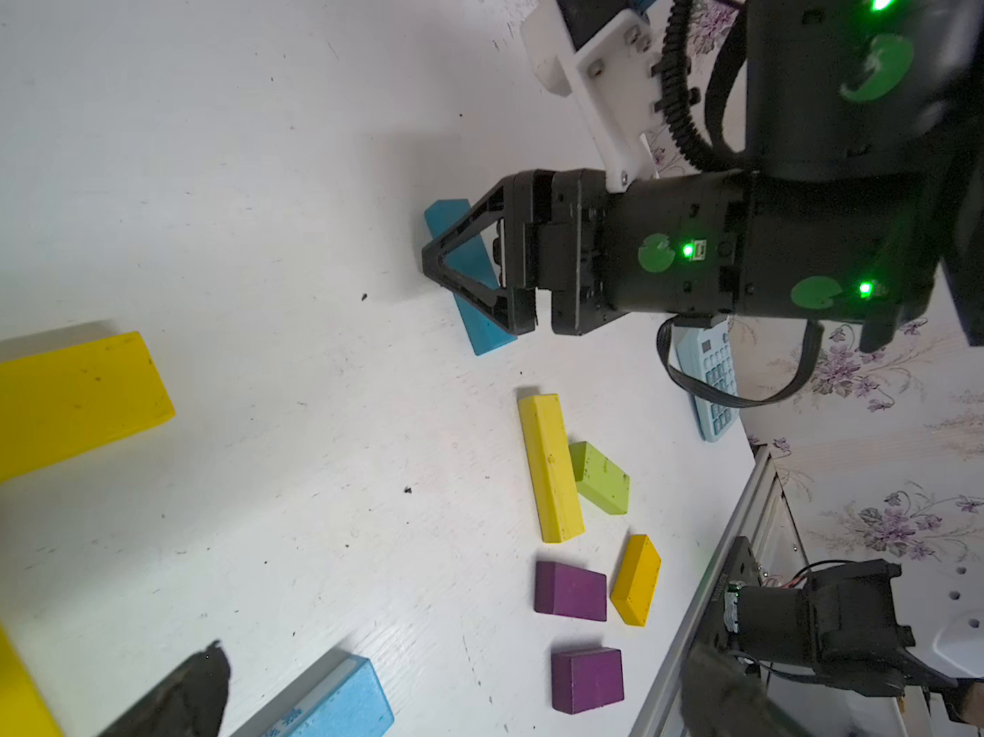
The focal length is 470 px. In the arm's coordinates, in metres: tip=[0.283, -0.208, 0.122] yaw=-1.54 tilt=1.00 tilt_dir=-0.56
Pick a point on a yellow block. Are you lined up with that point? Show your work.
Yellow block: pixel (27, 414)
Where the gripper would land if it went straight down: (253, 622)
Offset right in the image ≈ -0.078 m
Offset up in the image ≈ 0.058 m
Image right, in the arm's axes = (cos(yaw), sin(yaw)) = (cos(-1.54), sin(-1.54)) = (0.031, -1.000)
Image up, in the arm's axes = (-sin(yaw), cos(yaw)) = (1.000, 0.031)
Move = offset right × image right + offset up × image up = -0.078 × (0.031, -1.000) + 0.058 × (1.000, 0.031) = (0.056, 0.080) m
Target = tip + move = (0.283, -0.208) + (0.056, 0.080) = (0.339, -0.128) m
Distance to move = √(0.056² + 0.080²) = 0.098 m
Lined up (within 0.02 m)? 0.098 ≥ 0.02, so no
